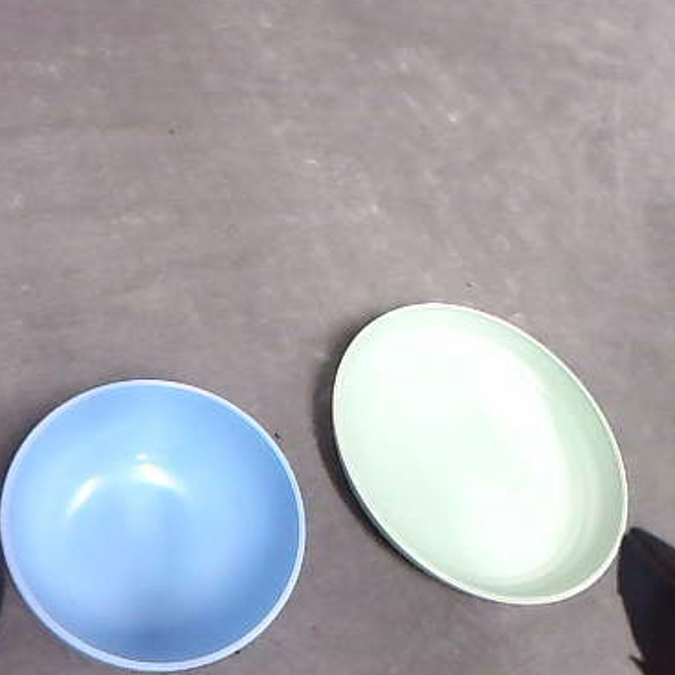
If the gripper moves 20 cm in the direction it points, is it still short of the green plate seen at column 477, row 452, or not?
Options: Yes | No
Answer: Yes
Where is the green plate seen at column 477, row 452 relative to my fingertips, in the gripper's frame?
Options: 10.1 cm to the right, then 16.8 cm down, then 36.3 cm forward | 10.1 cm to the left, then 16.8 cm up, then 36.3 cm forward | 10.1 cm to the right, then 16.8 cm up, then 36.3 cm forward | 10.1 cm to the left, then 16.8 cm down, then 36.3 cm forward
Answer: 10.1 cm to the right, then 16.8 cm down, then 36.3 cm forward
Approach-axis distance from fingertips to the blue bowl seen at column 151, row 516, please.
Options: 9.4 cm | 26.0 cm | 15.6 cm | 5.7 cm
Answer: 26.0 cm
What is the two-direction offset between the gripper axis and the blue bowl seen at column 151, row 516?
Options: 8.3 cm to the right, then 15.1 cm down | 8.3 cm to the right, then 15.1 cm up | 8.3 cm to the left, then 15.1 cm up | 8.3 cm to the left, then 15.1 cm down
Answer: 8.3 cm to the left, then 15.1 cm down
